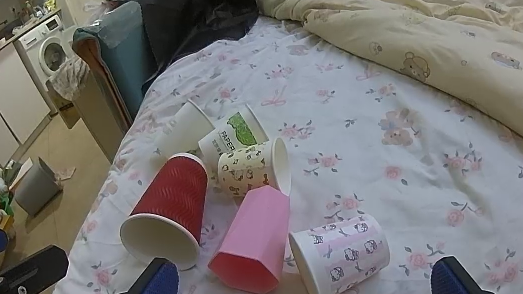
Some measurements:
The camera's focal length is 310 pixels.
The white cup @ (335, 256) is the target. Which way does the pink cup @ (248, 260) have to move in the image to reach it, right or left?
Right.

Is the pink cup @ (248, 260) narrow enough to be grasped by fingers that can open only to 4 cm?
No.

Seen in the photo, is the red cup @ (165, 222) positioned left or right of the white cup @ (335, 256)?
Left.

